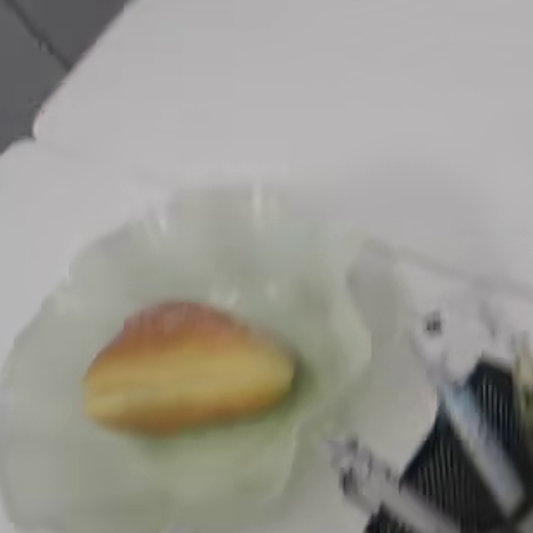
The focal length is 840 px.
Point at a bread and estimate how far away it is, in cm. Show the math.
Pixel: (191, 365)
Edge pixels: (84, 388), (276, 344)
Size in pixels = √((276 - 84)² + (388 - 344)²) = 197 px
Actual size ≈ 10.0 cm
Distance from the camera = focal length × actual size / size in pixels = 840 × 10.0 / 197 = 42.6 cm
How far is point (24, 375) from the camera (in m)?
0.464
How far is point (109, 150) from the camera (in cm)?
63.8
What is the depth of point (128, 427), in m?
0.424
